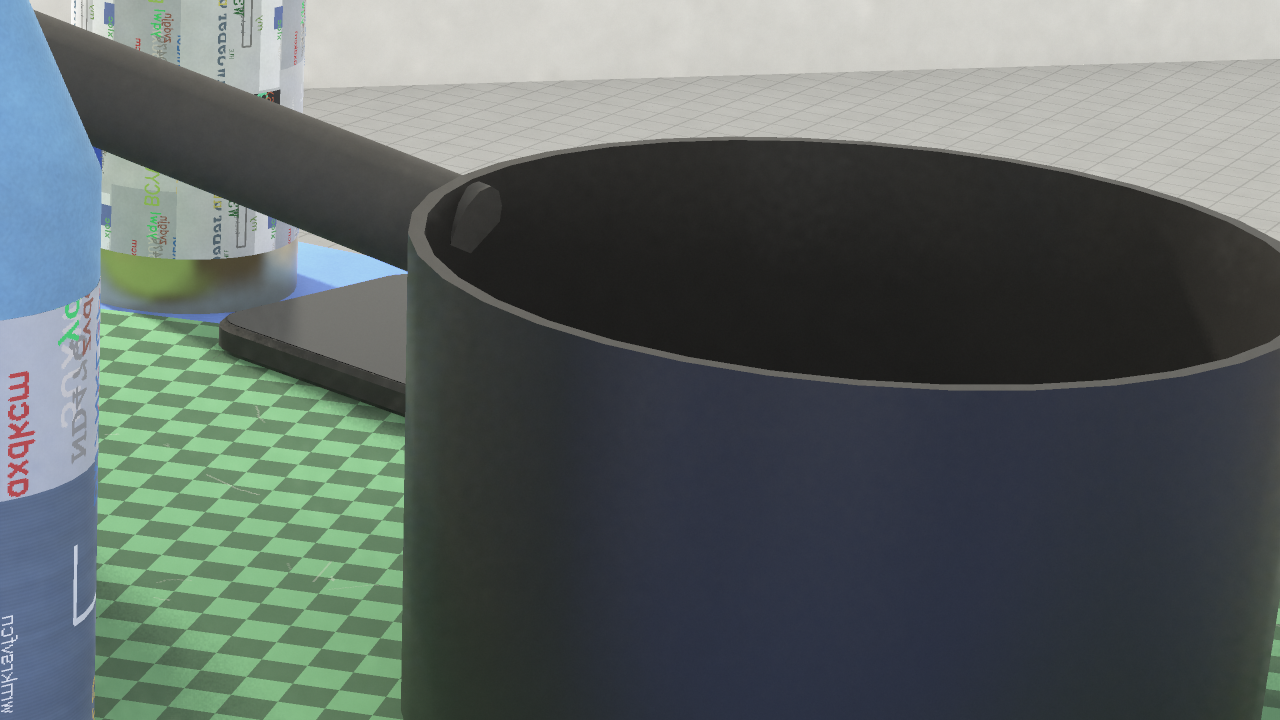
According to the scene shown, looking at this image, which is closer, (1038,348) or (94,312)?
(94,312)

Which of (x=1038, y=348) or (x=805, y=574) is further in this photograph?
(x=1038, y=348)

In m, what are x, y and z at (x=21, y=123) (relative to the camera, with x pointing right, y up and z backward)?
(-0.095, 0.036, -0.526)

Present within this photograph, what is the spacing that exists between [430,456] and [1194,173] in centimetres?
351.2

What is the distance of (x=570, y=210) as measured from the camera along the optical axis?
2.291ft

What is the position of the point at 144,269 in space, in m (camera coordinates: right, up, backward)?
(-0.130, 0.024, -0.900)

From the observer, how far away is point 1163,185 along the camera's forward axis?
13.081 feet

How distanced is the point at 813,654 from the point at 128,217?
37.2cm

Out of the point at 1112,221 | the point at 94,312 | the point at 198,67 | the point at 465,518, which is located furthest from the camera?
the point at 198,67

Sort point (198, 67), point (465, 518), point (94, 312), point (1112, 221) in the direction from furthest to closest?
point (198, 67) > point (1112, 221) > point (465, 518) > point (94, 312)

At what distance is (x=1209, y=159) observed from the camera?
412.5 cm

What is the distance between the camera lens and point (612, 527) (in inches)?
22.82

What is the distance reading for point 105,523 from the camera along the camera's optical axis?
74.5 cm

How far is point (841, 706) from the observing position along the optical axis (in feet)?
1.891

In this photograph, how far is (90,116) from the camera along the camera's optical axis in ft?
2.264

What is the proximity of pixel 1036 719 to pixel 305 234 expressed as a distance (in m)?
3.011

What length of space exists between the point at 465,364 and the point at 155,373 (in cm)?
26.3

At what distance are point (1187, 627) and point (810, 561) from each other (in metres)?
0.073

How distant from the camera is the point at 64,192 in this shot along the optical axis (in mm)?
530

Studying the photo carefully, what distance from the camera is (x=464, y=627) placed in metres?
0.613

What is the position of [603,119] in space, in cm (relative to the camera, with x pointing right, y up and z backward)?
(-4.4, 29.0, -412.9)

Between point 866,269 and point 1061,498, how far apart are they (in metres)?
0.161

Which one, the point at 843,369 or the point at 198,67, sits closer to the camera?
the point at 843,369
